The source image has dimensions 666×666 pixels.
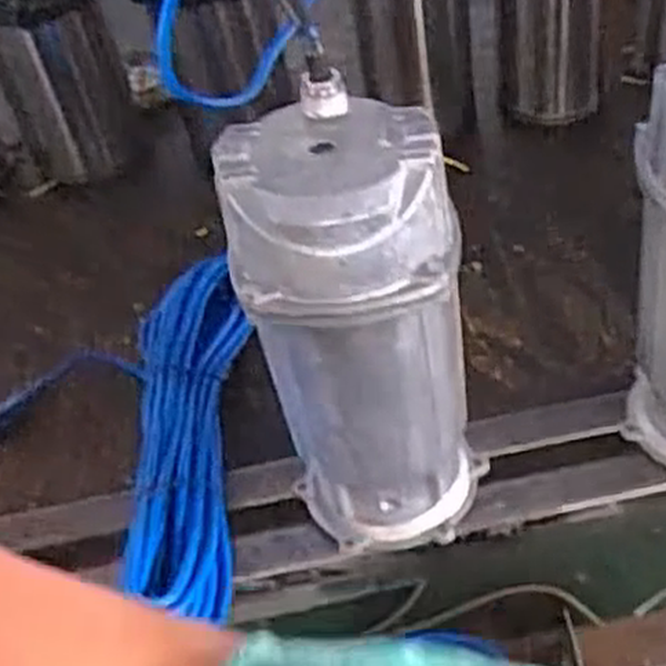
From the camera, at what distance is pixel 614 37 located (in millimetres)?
1186

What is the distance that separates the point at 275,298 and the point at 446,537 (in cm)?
24.9

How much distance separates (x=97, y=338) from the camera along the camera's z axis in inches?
44.83

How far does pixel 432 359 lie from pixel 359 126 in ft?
0.464

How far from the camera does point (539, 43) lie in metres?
1.091

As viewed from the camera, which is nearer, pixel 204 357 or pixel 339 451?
pixel 339 451

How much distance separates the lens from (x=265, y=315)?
1.821 feet

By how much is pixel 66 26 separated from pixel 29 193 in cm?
17.6

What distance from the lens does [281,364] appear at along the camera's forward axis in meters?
0.590

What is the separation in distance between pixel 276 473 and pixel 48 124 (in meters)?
0.518

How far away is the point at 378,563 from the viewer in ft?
2.311

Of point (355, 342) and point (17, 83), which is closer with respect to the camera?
point (355, 342)

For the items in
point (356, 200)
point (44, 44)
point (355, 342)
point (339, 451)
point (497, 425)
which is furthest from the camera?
point (44, 44)

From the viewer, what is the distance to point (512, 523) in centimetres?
69.9

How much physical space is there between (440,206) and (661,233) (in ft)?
0.466

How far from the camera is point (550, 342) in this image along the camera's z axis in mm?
821

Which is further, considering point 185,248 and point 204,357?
point 185,248

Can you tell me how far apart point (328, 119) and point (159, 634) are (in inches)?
12.27

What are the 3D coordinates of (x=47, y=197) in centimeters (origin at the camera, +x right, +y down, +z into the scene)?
(-29.3, -14.1, 110.4)

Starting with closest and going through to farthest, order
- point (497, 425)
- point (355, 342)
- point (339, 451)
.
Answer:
point (355, 342), point (339, 451), point (497, 425)

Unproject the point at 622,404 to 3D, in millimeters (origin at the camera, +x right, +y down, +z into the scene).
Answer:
(231, 57, 751)

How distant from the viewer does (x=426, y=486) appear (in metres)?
0.696

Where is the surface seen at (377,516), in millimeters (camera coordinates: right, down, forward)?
(32, 131, 694)
